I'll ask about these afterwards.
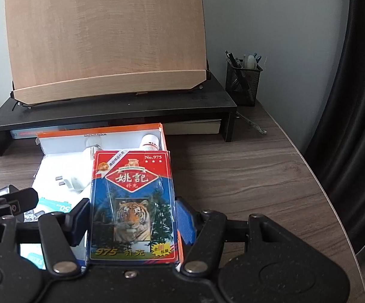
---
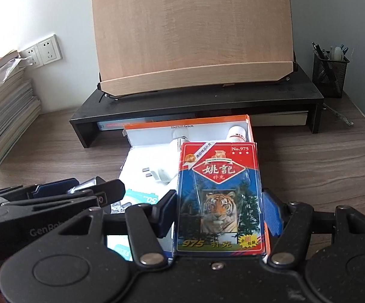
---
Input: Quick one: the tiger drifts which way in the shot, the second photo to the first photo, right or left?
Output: Left.
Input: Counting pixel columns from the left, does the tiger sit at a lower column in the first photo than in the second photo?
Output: Yes.
